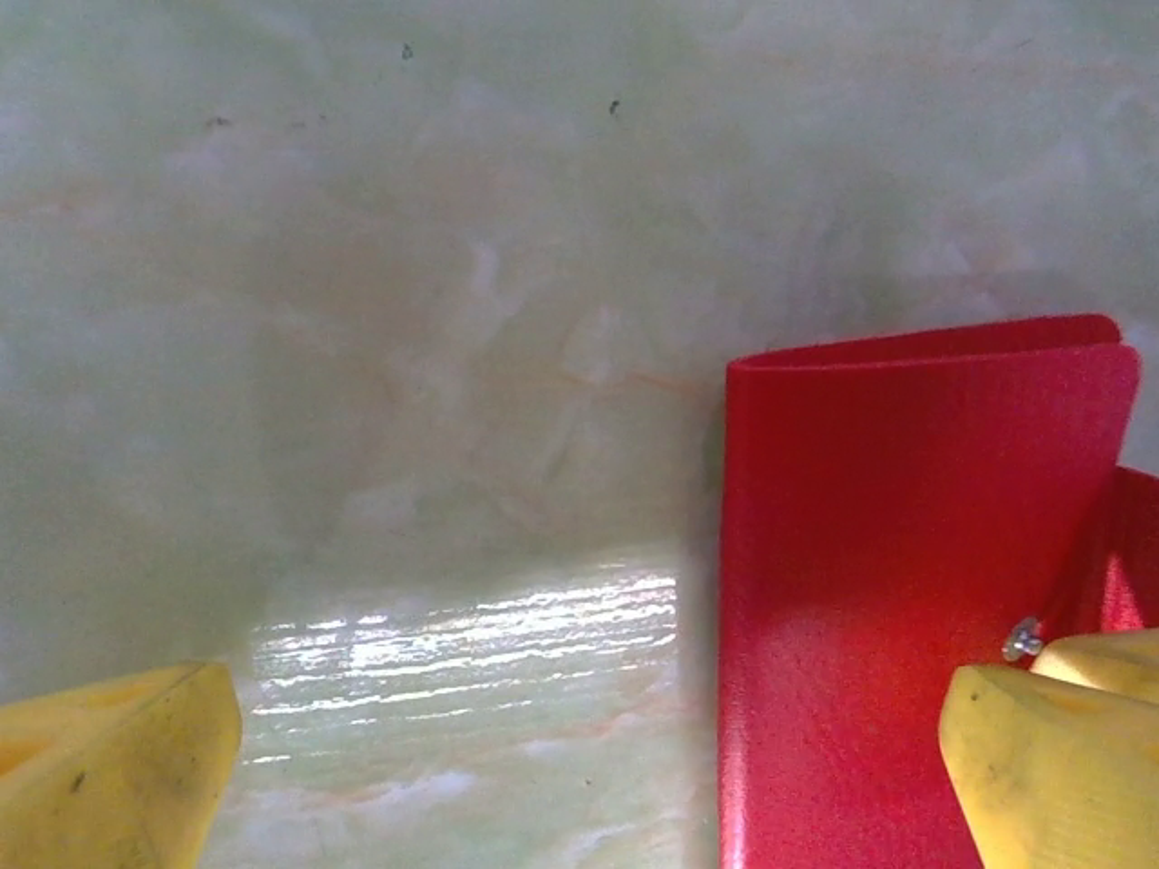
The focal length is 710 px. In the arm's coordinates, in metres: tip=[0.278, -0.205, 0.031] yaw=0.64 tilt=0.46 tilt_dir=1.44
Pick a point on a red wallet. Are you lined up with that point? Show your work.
Red wallet: pixel (928, 496)
Spot straight below the gripper: (550, 600)
Offset right in the image ≈ 0.060 m
Offset up in the image ≈ 0.017 m
Image right, in the arm's axes = (cos(yaw), sin(yaw)) = (cos(0.64), sin(0.64)) = (0.802, 0.597)
Image up, in the arm's axes = (-sin(yaw), cos(yaw)) = (-0.597, 0.802)
Move = offset right · image right + offset up · image up = 0.060 · (0.802, 0.597) + 0.017 · (-0.597, 0.802) = (0.038, 0.049) m
Target = tip + move = (0.278, -0.205) + (0.038, 0.049) = (0.316, -0.156) m
Length of the move = √(0.038² + 0.049²) = 0.062 m
Lined up (within 0.02 m)? 0.062 ≥ 0.02, so no
